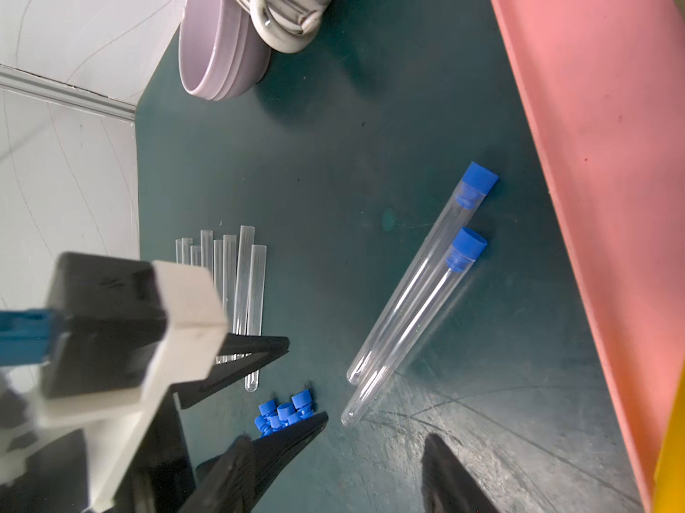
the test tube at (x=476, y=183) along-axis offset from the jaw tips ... 0.11 m.
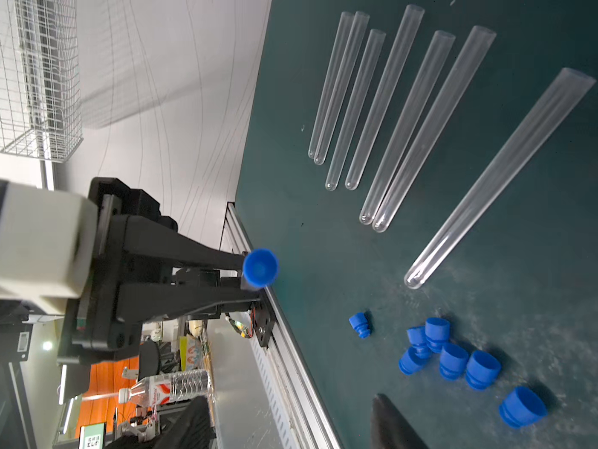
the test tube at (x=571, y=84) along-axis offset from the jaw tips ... 0.12 m.
